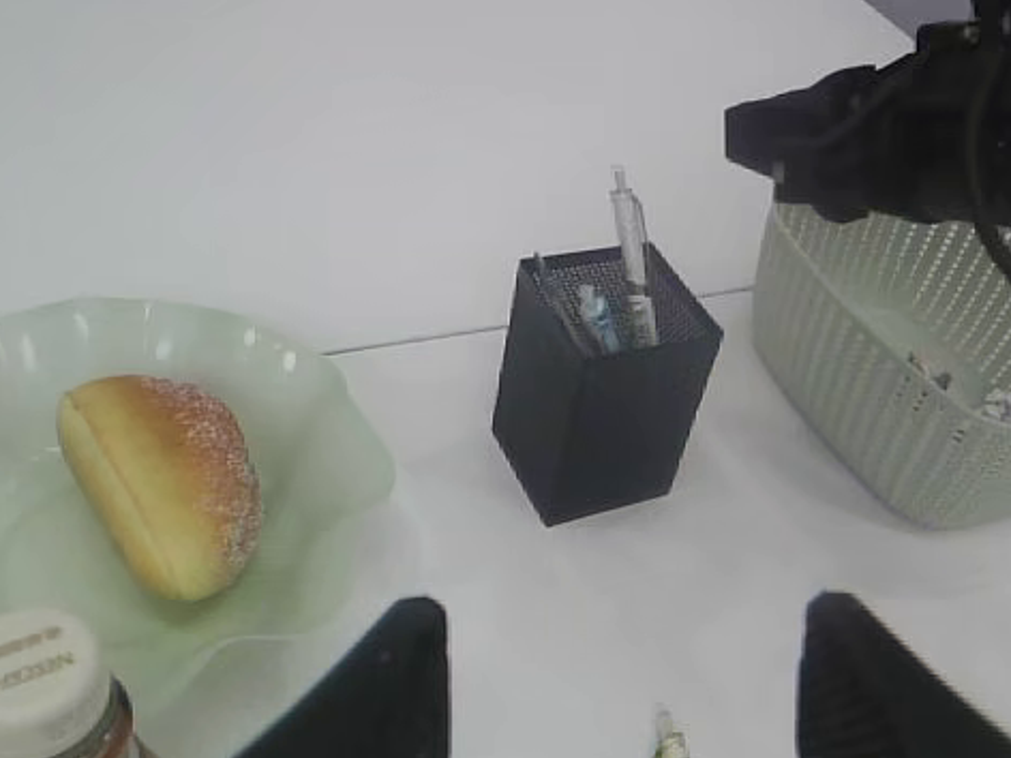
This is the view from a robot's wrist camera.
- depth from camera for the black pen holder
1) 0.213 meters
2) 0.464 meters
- 2)
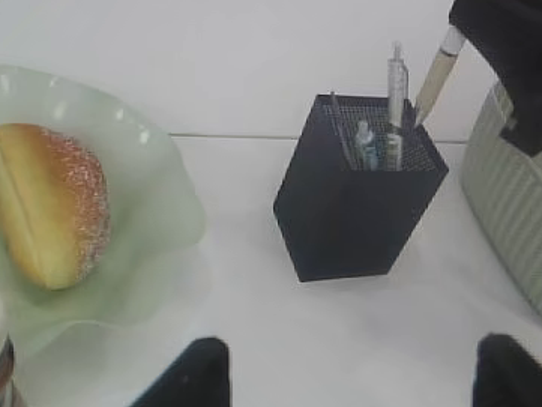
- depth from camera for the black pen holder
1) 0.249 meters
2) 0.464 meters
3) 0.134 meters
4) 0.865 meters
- 2)
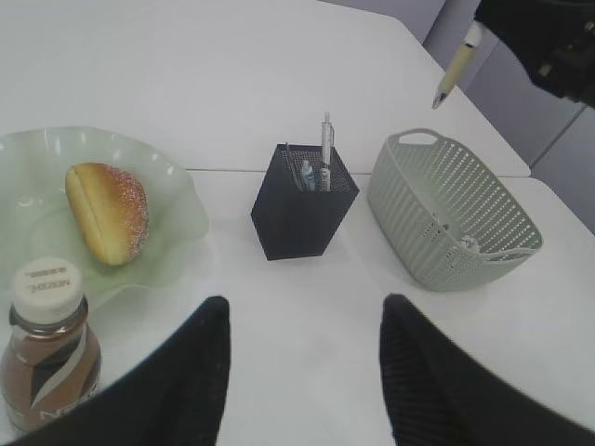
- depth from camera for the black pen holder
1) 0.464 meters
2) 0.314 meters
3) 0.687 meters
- 1)
